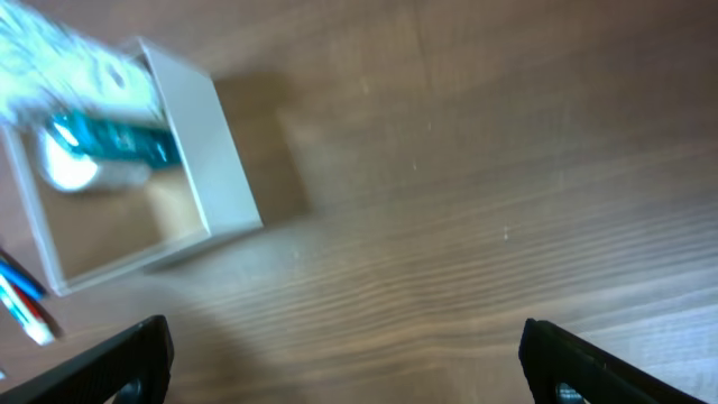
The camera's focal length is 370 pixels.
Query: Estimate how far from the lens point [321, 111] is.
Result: 0.401 m
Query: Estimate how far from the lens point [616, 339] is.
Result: 0.343 m
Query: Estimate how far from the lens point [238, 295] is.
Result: 0.423 m
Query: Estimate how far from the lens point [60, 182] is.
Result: 0.376 m
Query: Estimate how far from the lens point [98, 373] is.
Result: 0.065 m
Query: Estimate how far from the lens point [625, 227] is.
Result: 0.340 m
